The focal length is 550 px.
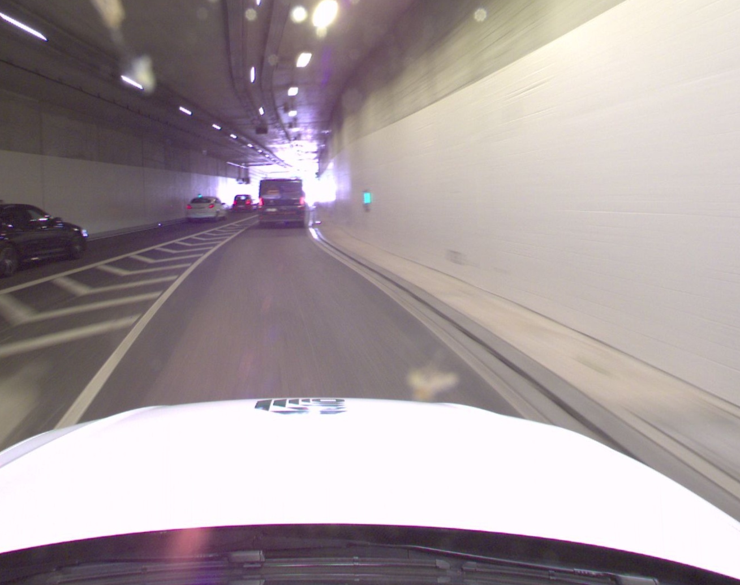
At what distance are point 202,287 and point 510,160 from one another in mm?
5172

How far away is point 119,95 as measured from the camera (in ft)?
55.1

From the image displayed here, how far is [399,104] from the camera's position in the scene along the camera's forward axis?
1170 cm

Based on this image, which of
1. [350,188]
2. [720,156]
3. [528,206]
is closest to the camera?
[720,156]

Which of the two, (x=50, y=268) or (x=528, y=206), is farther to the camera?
(x=50, y=268)

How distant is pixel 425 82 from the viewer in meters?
9.98

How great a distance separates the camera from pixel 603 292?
18.2 ft

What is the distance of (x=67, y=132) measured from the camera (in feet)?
61.7

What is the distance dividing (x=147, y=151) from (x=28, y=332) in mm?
24411

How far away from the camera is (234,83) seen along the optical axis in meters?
16.0

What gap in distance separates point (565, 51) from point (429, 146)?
186 inches

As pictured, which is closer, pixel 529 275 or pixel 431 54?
pixel 529 275

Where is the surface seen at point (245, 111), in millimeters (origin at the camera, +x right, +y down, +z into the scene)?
(-5317, -7595, 22198)

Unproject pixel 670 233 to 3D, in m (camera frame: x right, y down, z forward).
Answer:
(2.28, -0.48, 4.58)

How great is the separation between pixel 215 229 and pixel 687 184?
69.5ft

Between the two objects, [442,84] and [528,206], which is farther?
[442,84]

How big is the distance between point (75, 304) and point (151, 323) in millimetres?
1997

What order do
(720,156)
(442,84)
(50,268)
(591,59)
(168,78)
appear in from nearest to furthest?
(720,156) → (591,59) → (442,84) → (50,268) → (168,78)

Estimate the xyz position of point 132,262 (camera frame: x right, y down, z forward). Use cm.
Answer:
(-549, -62, 1217)

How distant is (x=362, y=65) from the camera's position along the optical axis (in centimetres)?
1474

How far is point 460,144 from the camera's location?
8711mm

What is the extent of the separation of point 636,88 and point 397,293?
4.44m

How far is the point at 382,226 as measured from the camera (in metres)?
14.0
